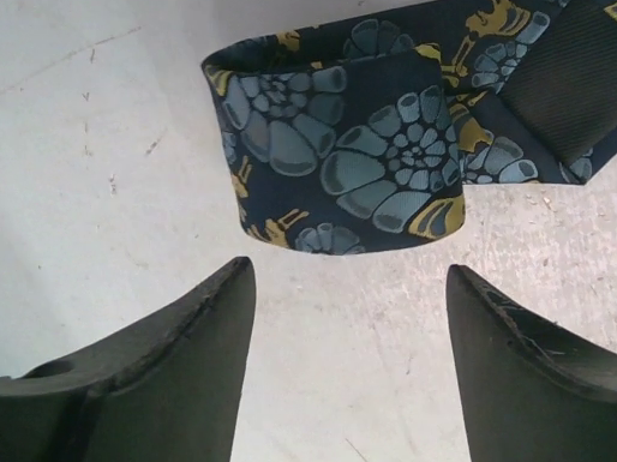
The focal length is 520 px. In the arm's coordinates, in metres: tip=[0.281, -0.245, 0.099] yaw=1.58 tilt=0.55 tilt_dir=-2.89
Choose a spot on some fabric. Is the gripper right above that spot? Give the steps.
Fabric: pixel (497, 85)
Spot straight below the gripper: (358, 238)
Error right in the picture: about 0.047 m
Error up in the picture: about 0.045 m
Picture right, in the arm's axes = (cos(yaw), sin(yaw)) = (cos(1.58), sin(1.58)) = (-0.009, 1.000)
Picture up, in the arm's axes = (-sin(yaw), cos(yaw)) = (-1.000, -0.009)
Move = error right * picture right + error up * picture up = 0.047 * (-0.009, 1.000) + 0.045 * (-1.000, -0.009) = (-0.045, 0.047) m
Goal = tip + move = (0.281, -0.245) + (-0.045, 0.047) = (0.236, -0.198) m
Distance to move = sqrt((-0.045)^2 + 0.047^2) = 0.065 m
Lined up (within 0.02 m)? 0.065 >= 0.02, so no
